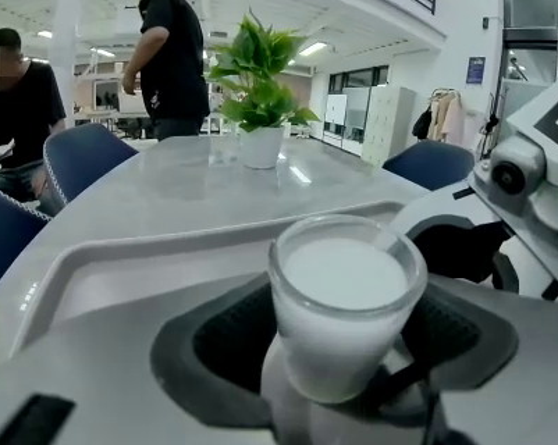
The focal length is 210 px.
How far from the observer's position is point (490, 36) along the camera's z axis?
4.046 ft

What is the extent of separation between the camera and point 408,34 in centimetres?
198.8

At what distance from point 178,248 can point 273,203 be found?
0.532 feet

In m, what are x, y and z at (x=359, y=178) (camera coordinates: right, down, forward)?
(0.187, -0.100, 0.459)

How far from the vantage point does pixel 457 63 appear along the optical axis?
1930mm

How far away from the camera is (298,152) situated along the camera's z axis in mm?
676

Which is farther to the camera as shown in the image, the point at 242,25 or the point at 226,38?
the point at 226,38

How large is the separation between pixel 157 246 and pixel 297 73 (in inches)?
242.95

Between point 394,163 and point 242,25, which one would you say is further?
point 394,163

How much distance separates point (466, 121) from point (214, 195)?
3.677m

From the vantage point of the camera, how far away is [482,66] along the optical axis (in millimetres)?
1568

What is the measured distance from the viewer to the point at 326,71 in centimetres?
482.9

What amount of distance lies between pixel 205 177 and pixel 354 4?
3.058m

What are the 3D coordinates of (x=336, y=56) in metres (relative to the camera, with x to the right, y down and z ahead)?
(1.287, -4.374, 4.303)

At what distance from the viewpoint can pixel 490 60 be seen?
140.9 cm

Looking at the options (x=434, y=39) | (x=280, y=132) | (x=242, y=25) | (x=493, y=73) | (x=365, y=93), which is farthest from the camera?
(x=365, y=93)

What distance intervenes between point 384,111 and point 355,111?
153.4 centimetres

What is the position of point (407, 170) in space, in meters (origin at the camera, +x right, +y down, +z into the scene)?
(0.535, -0.208, 0.755)

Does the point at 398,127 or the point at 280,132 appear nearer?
the point at 280,132

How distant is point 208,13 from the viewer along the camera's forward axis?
2.575 meters

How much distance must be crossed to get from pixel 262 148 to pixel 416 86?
4309 mm

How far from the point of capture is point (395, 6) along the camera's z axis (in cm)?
164.5

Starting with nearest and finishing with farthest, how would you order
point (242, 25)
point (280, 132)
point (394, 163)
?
point (242, 25) < point (280, 132) < point (394, 163)
